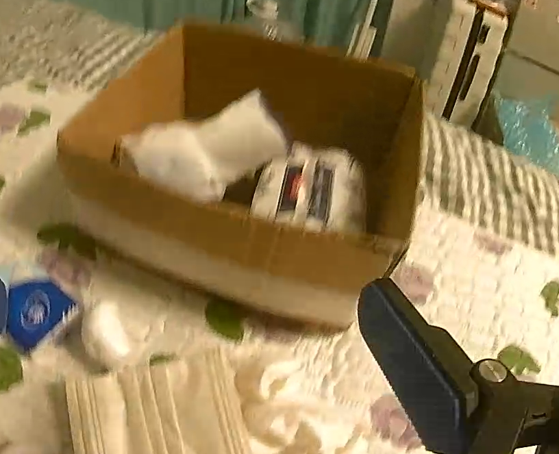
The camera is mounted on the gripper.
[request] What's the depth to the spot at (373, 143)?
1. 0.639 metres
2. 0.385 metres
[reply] 2
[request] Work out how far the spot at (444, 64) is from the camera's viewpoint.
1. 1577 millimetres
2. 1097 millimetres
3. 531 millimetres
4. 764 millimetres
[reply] 1
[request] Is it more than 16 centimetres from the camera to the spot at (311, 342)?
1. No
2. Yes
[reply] 2
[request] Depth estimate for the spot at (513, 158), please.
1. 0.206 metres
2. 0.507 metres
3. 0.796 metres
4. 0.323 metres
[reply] 2
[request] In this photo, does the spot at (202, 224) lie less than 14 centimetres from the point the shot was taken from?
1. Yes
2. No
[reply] 2
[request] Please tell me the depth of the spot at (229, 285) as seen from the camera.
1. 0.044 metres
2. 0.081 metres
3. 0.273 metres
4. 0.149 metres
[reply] 3
